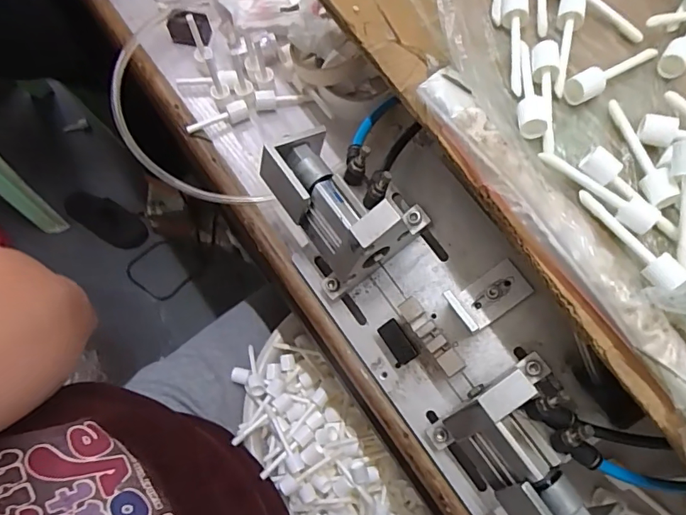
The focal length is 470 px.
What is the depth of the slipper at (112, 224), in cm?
120.6
